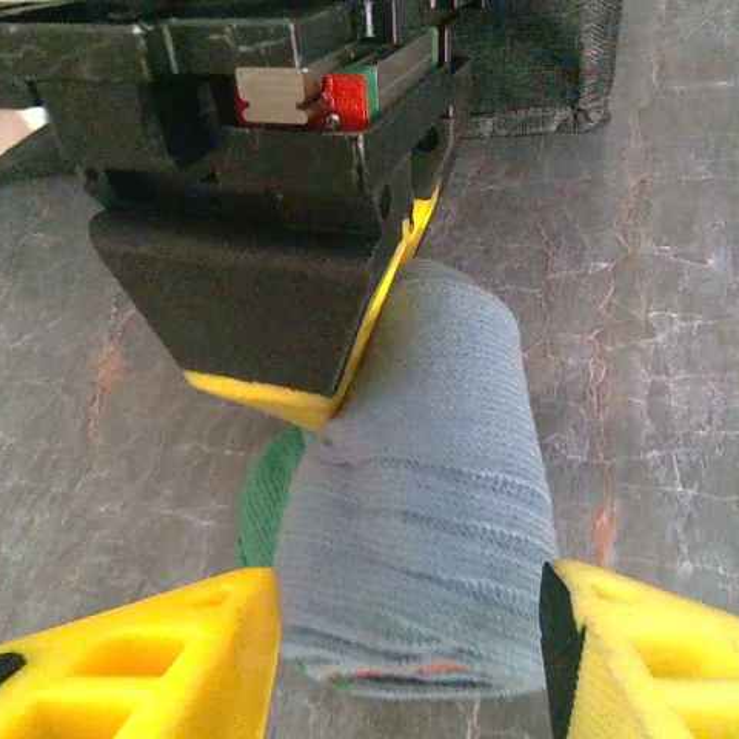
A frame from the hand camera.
The grey-blue sock sideways from the fingers: how far? Measure in millimetres. A rough figure will do.
right: 3 mm
the depth at the grey-blue sock?
[A] 117 mm [B] 239 mm
A
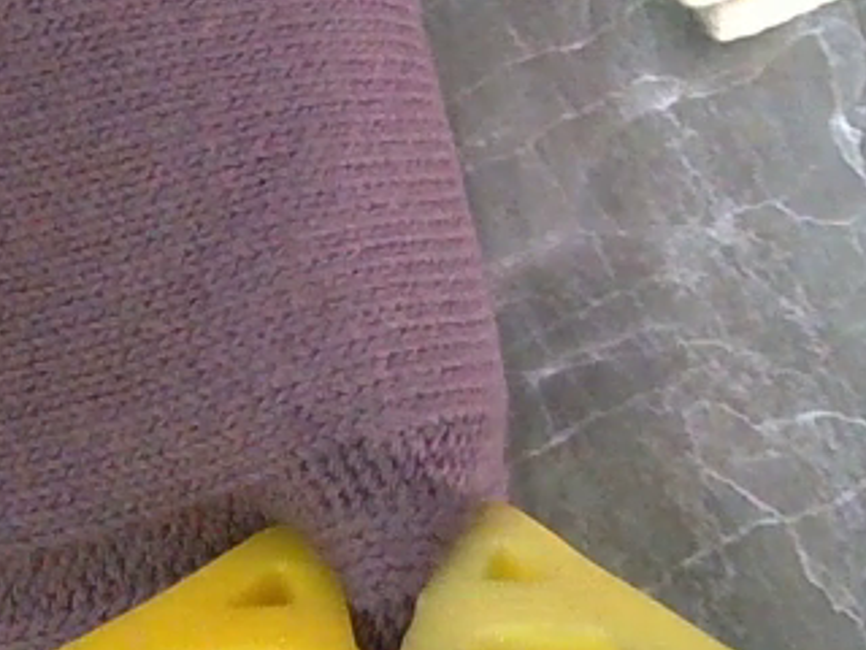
The dark purple sock at [166, 242] sideways from the fingers: how far? Measure in millimetres. A rough figure will do.
left: 19 mm
the depth at the dark purple sock at [166, 242]?
[A] 89 mm [B] 213 mm [C] 138 mm
A
